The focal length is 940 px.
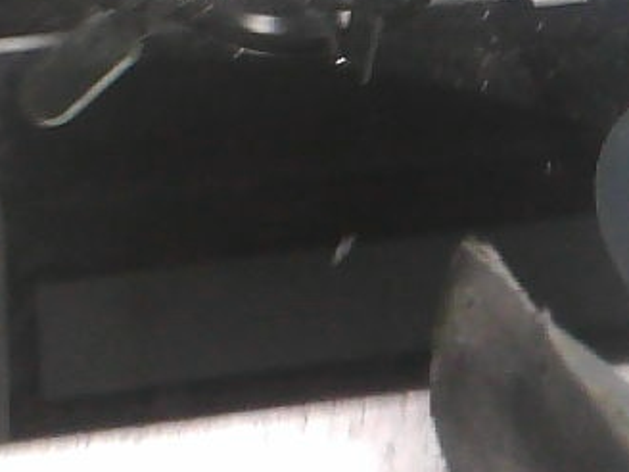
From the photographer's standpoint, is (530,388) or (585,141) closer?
(530,388)

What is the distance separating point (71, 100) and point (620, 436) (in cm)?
25.9

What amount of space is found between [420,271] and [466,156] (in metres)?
0.045

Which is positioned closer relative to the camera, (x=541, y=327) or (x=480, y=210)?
(x=541, y=327)

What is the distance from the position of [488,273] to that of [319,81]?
0.724 feet

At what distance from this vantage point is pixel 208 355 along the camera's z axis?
280mm

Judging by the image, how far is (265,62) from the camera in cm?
32.4

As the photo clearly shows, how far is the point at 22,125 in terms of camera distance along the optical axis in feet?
1.004

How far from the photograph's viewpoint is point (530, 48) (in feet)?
1.102

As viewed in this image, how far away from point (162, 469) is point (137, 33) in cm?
14.8

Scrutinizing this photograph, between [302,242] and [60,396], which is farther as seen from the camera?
[302,242]

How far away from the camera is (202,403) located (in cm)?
27.4

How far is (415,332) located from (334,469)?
0.151 feet

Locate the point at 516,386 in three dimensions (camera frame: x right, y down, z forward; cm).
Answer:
(2.1, 1.5, 10.2)

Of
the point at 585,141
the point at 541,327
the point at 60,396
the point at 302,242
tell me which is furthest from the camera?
the point at 585,141

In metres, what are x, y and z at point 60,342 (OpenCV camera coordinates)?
(-0.075, 0.031, 0.277)

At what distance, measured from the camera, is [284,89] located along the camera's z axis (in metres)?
0.320

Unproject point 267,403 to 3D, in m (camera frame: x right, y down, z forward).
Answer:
(-0.014, 0.048, 0.276)

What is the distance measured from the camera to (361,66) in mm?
327

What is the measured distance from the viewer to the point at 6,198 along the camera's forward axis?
294 mm

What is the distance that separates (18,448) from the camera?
0.266 metres

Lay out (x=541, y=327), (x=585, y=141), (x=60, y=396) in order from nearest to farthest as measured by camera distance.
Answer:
(x=541, y=327) → (x=60, y=396) → (x=585, y=141)

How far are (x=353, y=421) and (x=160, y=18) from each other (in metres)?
0.154
